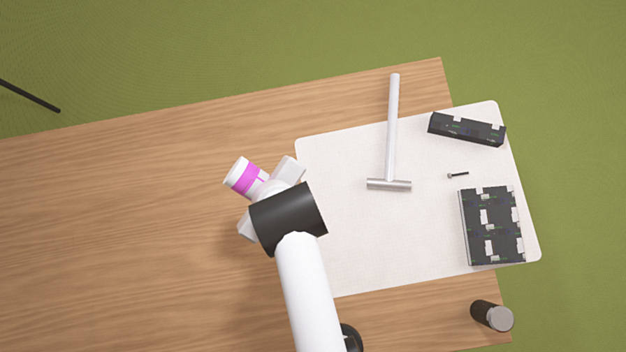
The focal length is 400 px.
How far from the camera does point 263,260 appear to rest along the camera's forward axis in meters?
1.020

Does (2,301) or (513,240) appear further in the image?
(2,301)

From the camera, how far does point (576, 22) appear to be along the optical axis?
6.708ft

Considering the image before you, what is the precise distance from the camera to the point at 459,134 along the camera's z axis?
1.005 meters

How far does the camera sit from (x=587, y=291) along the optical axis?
5.902 ft

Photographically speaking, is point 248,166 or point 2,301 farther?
point 2,301

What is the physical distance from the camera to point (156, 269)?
3.398 feet

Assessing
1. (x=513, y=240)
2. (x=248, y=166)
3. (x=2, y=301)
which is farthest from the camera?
(x=2, y=301)

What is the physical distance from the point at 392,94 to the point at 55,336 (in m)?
1.062

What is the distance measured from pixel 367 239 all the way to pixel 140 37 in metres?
1.860

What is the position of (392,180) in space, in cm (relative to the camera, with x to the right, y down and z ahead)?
(19.9, 1.1, 101.1)

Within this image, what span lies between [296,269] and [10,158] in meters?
1.049

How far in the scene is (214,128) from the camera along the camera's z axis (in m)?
1.098

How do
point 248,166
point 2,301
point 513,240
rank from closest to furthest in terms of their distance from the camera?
point 248,166 < point 513,240 < point 2,301

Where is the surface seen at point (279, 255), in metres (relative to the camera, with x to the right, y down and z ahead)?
(-0.042, 0.101, 0.511)

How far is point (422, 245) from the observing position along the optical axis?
3.277ft

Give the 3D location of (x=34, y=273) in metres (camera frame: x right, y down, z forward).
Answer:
(-0.731, 0.256, 1.057)

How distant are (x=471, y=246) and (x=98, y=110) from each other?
1.994 metres

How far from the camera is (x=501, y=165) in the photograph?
3.354 feet

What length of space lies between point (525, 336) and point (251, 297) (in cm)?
140.2

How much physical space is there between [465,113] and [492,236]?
1.060 feet

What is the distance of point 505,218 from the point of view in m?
0.972

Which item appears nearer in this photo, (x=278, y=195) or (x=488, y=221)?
(x=278, y=195)
